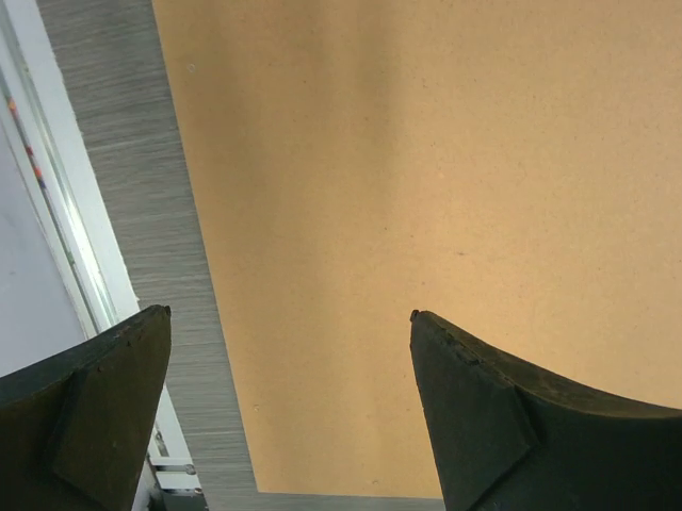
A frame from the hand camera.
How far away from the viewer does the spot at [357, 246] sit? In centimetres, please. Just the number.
27.4
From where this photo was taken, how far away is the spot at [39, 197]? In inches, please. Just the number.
12.3
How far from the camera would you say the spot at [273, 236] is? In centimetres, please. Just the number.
27.5
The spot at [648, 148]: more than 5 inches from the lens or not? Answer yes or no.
yes
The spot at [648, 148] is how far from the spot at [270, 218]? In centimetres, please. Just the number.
19.9
